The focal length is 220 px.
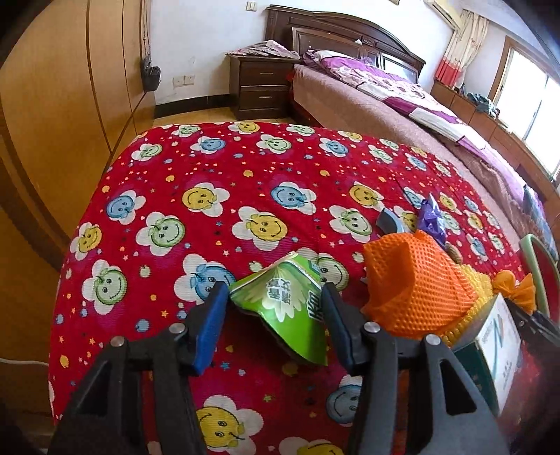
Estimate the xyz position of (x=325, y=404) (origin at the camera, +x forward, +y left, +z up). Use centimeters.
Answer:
(8.6, -2.6, -9.2)

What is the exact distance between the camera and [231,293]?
11.0 cm

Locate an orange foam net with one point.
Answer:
(413, 284)

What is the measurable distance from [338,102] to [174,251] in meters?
1.177

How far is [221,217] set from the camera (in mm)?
156

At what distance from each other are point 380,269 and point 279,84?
1626 millimetres

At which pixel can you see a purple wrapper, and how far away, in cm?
[432,219], 14.7 cm

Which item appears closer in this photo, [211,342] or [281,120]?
[211,342]

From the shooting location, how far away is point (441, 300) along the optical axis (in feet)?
0.271

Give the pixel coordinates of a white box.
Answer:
[497,350]

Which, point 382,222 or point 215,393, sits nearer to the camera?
point 215,393

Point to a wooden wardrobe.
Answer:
(53,105)

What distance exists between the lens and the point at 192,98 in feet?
4.654

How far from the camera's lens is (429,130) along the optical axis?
2.473 ft

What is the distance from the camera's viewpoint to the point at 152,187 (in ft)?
0.544

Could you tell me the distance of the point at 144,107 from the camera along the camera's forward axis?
97.2 cm

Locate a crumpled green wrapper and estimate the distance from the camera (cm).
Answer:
[287, 305], 9.6 cm

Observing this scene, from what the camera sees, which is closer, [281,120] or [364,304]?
[364,304]

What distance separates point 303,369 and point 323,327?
0.026 m

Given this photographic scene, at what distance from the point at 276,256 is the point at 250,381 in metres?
0.080

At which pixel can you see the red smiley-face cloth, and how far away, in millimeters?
(210,196), 167 millimeters

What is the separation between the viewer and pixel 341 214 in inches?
6.78

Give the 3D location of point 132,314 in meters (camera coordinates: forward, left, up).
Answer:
(0.100, 0.087, -0.050)
